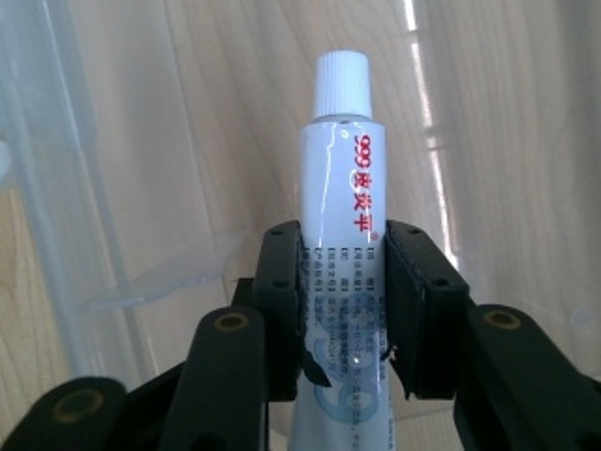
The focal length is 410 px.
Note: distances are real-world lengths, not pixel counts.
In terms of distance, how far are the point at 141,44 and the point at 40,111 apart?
4.6 cm

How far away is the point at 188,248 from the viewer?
16.3 cm

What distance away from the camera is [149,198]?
16.0 centimetres

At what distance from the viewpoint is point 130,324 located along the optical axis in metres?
0.165

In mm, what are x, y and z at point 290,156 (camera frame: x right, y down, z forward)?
(-4, -27, 161)

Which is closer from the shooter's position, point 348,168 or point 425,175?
point 348,168

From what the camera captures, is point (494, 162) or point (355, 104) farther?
point (494, 162)

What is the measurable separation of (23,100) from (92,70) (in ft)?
0.093

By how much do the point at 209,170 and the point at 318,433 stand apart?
0.351 feet

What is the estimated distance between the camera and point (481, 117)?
162 mm

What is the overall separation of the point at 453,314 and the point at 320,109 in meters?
0.053

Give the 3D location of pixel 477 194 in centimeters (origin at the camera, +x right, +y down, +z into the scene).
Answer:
(7.2, -1.3, 16.5)

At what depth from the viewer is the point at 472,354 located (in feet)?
0.211

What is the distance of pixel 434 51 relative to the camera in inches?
6.24

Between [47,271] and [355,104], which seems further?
[47,271]

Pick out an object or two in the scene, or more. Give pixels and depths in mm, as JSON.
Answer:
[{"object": "white tube", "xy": [342, 188], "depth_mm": 89}]

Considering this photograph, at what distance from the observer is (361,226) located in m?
0.089

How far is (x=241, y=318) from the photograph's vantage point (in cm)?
7.0
